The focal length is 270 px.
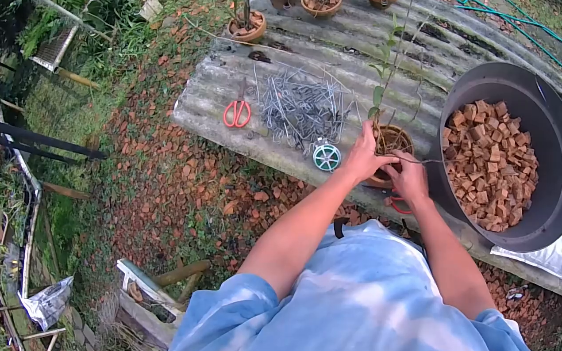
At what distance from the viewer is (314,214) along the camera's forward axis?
452 millimetres

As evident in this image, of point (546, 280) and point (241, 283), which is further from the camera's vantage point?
point (546, 280)

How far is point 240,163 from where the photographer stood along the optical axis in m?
1.559

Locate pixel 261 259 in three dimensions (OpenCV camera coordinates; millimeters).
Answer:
(-29, 115, 366)

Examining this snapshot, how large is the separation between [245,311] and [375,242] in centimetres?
25.9

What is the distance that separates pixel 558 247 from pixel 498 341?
2.251 ft

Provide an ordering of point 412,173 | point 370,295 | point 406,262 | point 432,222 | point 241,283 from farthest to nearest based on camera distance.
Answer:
point 412,173, point 432,222, point 406,262, point 241,283, point 370,295

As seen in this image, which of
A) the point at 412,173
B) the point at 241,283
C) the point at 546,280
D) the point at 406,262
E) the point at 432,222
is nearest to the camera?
the point at 241,283

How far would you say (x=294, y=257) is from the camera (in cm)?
40.2

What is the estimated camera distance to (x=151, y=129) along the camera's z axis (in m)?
1.715

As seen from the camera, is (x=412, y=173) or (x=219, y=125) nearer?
(x=412, y=173)

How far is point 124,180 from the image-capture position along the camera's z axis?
5.657ft

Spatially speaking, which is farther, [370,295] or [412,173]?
[412,173]

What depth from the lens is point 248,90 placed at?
3.123ft

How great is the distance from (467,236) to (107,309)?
4.670ft

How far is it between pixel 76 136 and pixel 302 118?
2.087 m

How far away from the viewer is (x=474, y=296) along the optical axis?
319 mm

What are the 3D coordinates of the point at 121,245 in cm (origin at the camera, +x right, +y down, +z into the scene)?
(-115.7, 46.3, 165.6)

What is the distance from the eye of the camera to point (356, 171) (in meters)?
0.541

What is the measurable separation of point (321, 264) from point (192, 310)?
0.216 metres

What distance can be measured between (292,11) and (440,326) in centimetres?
111.9

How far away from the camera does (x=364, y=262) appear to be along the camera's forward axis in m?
0.373

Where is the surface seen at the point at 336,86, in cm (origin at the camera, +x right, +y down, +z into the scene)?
(17.9, -30.2, 87.4)
